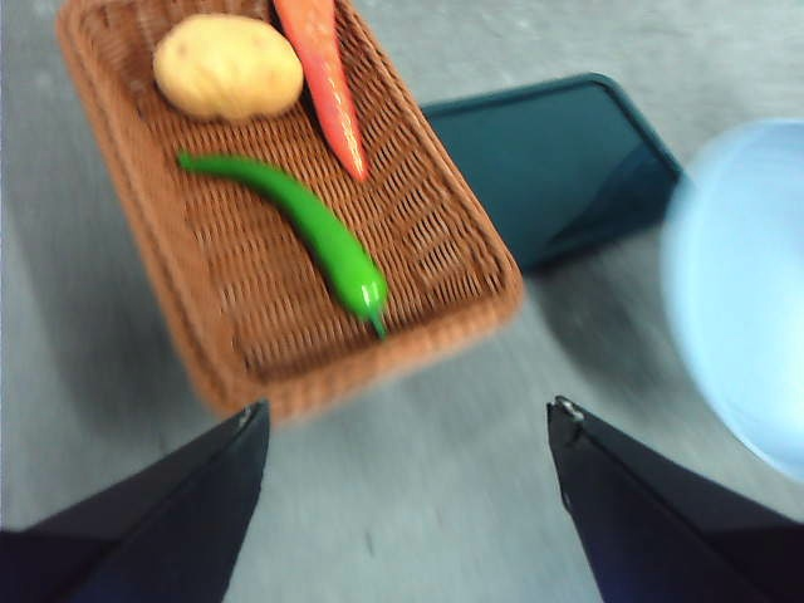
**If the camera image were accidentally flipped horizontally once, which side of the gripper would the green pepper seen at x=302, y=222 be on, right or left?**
right

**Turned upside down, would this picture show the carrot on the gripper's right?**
yes

